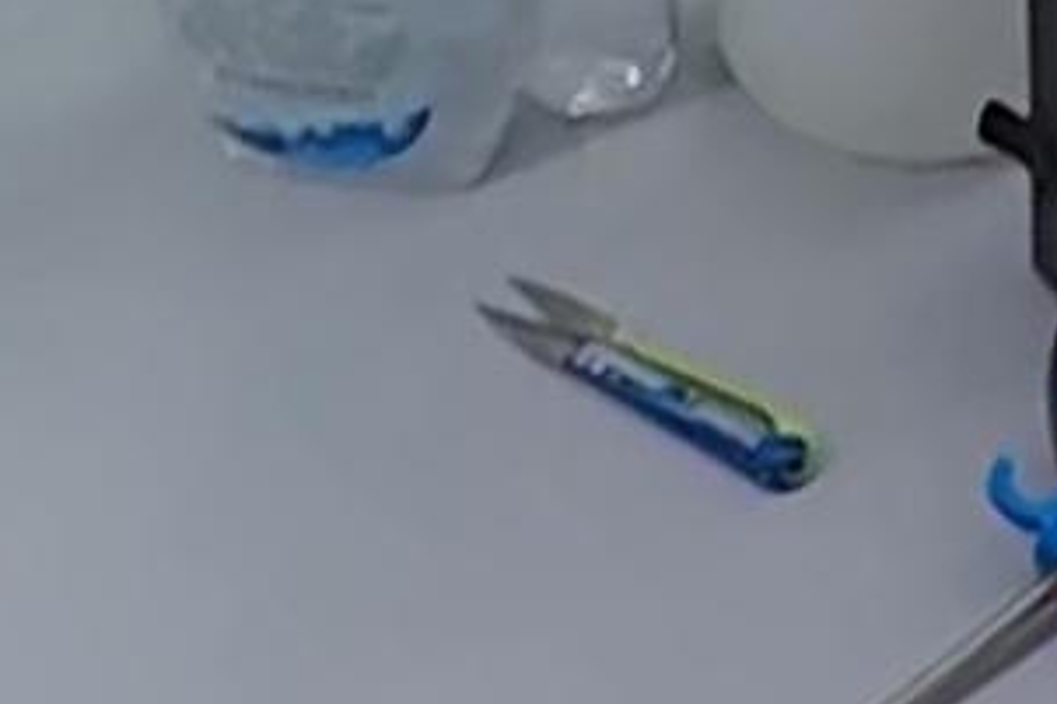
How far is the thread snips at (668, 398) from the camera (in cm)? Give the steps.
Opposite edges: (490, 302), (807, 484)
Physical size ≈ 8.9 cm
Apparent size = √((807 − 490)² + (484 − 302)²) = 366 px
Focal length ≈ 2350 px
Distance = focal length × physical size / apparent size = 2350 × 8.9 / 366 = 57.1 cm
